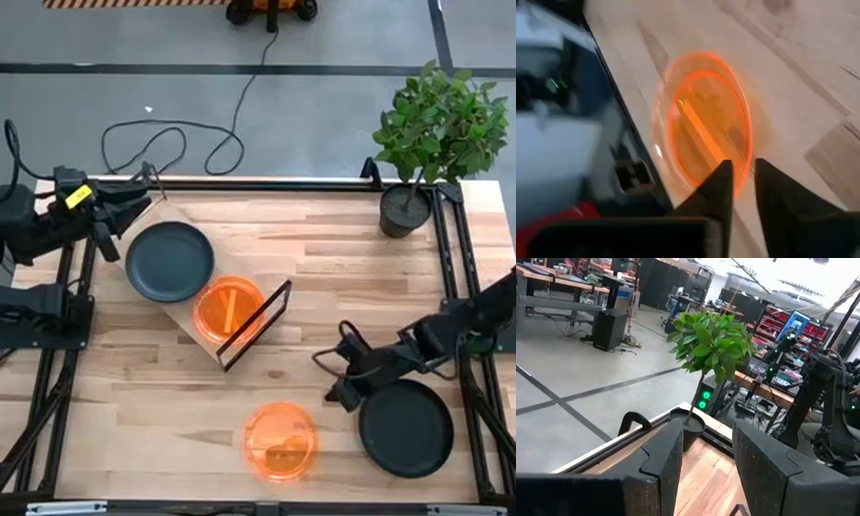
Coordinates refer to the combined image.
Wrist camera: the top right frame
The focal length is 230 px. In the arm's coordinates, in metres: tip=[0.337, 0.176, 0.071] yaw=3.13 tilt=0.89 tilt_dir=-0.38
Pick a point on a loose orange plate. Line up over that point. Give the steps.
Loose orange plate: at (705, 118)
Going straight down, the gripper lands at: (822, 151)
Error right in the picture ≈ -0.121 m
Error up in the picture ≈ 0.022 m
Picture right, in the arm's axes = (cos(yaw), sin(yaw)) = (cos(3.13), sin(3.13)) = (-1.000, 0.012)
Picture up, in the arm's axes = (-sin(yaw), cos(yaw)) = (-0.012, -1.000)
Move = error right × picture right + error up × picture up = -0.121 × (-1.000, 0.012) + 0.022 × (-0.012, -1.000) = (0.121, -0.023) m
Target = tip + move = (0.337, 0.176) + (0.121, -0.023) = (0.458, 0.153) m
Length of the move = √(0.121² + (-0.023)²) = 0.123 m
Lined up before the move (within 0.02 m)? 0.123 ≥ 0.02, so no
